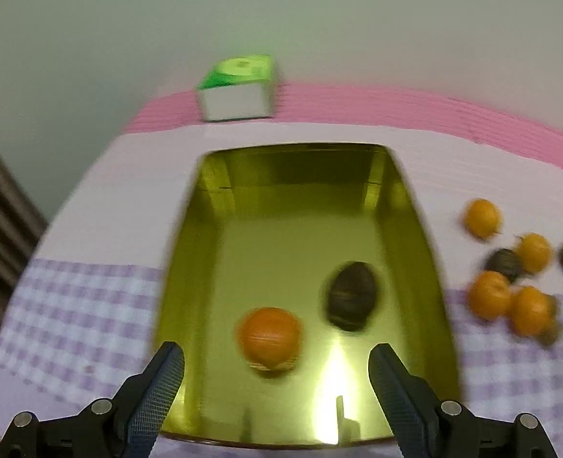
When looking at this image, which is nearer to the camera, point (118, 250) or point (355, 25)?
point (118, 250)

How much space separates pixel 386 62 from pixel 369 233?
351 mm

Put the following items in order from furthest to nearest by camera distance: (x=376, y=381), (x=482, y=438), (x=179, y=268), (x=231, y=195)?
(x=231, y=195), (x=179, y=268), (x=376, y=381), (x=482, y=438)

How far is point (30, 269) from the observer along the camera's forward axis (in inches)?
10.10

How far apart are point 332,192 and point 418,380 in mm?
225

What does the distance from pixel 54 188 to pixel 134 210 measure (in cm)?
71.4

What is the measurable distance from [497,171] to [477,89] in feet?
0.73

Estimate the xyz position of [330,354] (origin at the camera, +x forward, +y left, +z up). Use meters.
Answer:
(0.187, -0.034, -0.084)

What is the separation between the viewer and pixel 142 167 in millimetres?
353

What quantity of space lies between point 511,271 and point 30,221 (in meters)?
1.24

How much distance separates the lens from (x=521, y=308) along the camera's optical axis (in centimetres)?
16.6

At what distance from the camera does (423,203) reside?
27.6cm

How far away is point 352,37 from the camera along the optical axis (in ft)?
1.32

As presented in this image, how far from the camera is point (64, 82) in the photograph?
47.2 cm

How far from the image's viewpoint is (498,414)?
0.457ft

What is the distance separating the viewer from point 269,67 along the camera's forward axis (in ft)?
1.34

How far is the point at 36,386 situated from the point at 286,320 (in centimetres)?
23.5

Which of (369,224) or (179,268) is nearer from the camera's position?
(179,268)

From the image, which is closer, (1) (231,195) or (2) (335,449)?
(2) (335,449)

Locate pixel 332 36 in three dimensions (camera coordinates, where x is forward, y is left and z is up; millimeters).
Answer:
(408, -83, 317)

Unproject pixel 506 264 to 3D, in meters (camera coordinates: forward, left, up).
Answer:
(0.197, -0.189, -0.023)

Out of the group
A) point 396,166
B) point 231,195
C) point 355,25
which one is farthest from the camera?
point 355,25

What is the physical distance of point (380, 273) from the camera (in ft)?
0.74
